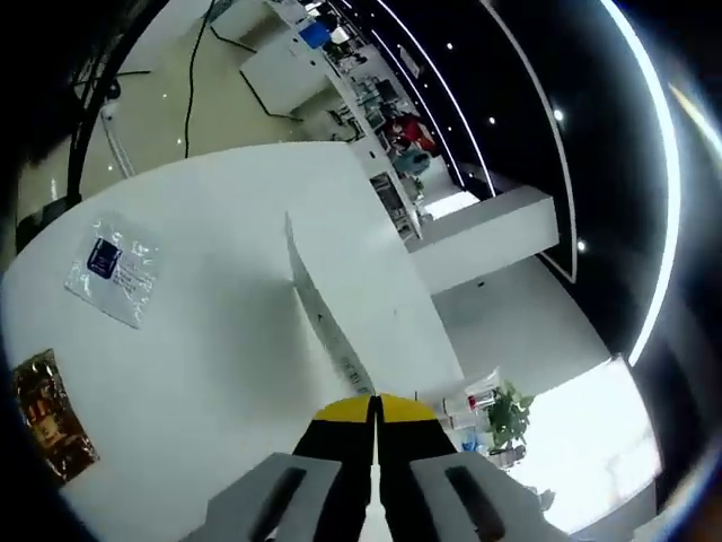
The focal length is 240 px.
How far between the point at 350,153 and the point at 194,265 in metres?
0.857

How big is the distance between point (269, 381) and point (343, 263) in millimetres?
258

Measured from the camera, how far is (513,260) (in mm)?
2668

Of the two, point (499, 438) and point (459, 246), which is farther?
point (459, 246)

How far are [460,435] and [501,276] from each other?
3269 millimetres

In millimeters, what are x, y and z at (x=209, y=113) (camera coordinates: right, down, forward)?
(-1122, -1191, 1021)

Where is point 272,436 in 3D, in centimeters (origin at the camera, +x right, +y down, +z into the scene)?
(-8.0, 12.1, 15.3)

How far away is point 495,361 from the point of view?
254.6 cm

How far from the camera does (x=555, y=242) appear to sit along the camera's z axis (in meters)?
2.429

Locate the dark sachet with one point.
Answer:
(52, 418)

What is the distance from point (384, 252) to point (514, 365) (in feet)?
8.484

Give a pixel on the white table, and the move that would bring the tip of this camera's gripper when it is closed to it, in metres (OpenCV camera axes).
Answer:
(214, 339), offset (-0.113, -0.011, 0.021)

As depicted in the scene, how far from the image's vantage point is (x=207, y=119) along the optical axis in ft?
3.297

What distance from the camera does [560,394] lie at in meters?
1.795

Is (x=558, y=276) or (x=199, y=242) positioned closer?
(x=199, y=242)

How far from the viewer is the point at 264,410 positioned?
6.26 inches

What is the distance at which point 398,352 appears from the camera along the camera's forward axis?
0.490 metres

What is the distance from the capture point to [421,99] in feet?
15.041

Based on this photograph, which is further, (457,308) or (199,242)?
(457,308)
